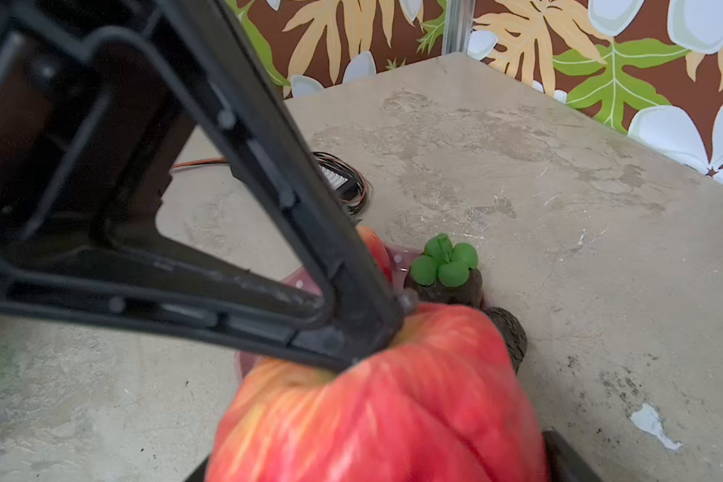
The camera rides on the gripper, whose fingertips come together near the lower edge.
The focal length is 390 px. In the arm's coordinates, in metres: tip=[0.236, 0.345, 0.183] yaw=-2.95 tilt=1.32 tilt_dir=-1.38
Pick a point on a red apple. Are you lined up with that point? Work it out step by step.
Red apple: pixel (373, 460)
Going straight down, the gripper lands at: (387, 458)
Error right in the image ~ -0.003 m
Error up in the image ~ -0.015 m
Image right, in the arm's axes = (cos(yaw), sin(yaw)) = (cos(-2.95), sin(-2.95)) = (-0.982, -0.190)
Image up, in the arm's axes = (-sin(yaw), cos(yaw)) = (0.190, -0.982)
Move = error right * image right + error up * image up = -0.003 * (-0.982, -0.190) + (-0.015) * (0.190, -0.982) = (0.000, 0.015) m
Goal = tip + move = (0.236, 0.345) + (0.000, 0.015) = (0.236, 0.360) m
Length of the move = sqrt(0.000**2 + 0.015**2) = 0.015 m
Lined up (within 0.02 m)? 0.015 < 0.02, so yes
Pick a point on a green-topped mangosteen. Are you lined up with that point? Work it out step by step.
Green-topped mangosteen: pixel (444, 264)
Going straight down, the gripper lands at: (387, 458)
Error right in the image ~ 0.041 m
Error up in the image ~ 0.156 m
Image right, in the arm's axes = (cos(yaw), sin(yaw)) = (cos(-2.95), sin(-2.95)) = (-0.982, -0.190)
Image up, in the arm's axes = (-sin(yaw), cos(yaw)) = (0.190, -0.982)
Move = error right * image right + error up * image up = 0.041 * (-0.982, -0.190) + 0.156 * (0.190, -0.982) = (-0.011, -0.161) m
Goal = tip + move = (0.236, 0.345) + (-0.011, -0.161) = (0.225, 0.184) m
Length of the move = sqrt((-0.011)**2 + (-0.161)**2) = 0.161 m
Lined up (within 0.02 m)? 0.161 >= 0.02, so no
